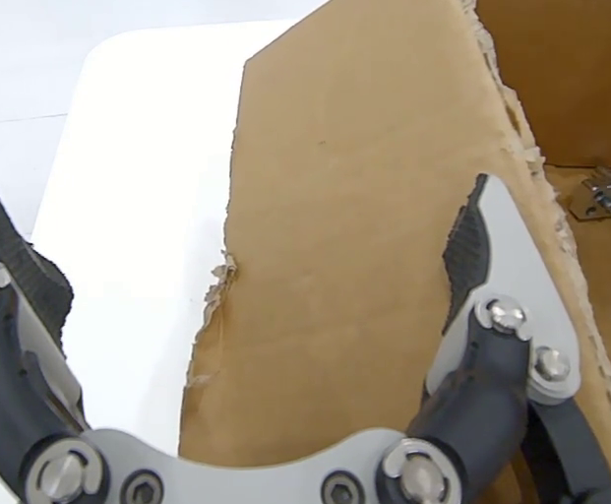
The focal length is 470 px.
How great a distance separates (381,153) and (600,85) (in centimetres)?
21.0

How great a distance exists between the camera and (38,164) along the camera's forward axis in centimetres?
121.6

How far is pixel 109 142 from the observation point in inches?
13.28

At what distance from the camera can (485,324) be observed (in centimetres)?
8.6

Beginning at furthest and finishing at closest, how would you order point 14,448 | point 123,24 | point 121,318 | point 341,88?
point 123,24, point 121,318, point 341,88, point 14,448

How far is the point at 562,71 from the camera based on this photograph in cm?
27.2

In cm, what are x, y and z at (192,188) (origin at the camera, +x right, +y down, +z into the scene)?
(-7.7, -4.2, 31.5)

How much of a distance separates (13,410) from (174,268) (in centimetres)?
21.4

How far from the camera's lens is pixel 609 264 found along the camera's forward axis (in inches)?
12.17

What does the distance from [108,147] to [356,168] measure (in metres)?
0.250

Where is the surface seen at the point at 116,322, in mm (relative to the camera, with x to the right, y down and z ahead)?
(-106, 40, 264)

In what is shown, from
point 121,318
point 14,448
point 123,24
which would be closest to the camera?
point 14,448

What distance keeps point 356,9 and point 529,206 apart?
0.381 ft

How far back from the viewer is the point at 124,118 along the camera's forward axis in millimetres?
351

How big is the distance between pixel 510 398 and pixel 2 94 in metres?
1.698

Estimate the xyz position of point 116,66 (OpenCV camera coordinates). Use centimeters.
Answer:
(-16.8, -16.3, 38.5)

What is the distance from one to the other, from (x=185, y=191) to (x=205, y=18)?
1506 millimetres

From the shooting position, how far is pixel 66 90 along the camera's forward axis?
4.474 ft

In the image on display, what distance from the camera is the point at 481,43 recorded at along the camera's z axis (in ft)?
0.487

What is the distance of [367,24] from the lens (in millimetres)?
178

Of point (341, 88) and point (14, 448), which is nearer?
point (14, 448)
